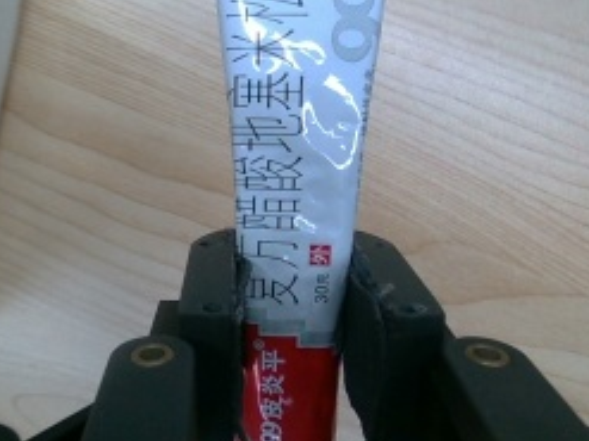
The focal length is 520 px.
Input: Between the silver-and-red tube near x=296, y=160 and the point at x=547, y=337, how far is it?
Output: 16.0 cm
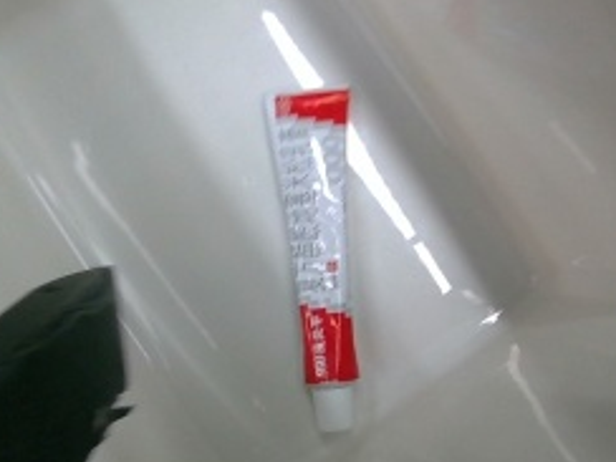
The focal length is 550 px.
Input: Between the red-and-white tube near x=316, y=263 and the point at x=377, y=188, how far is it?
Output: 3.9 cm
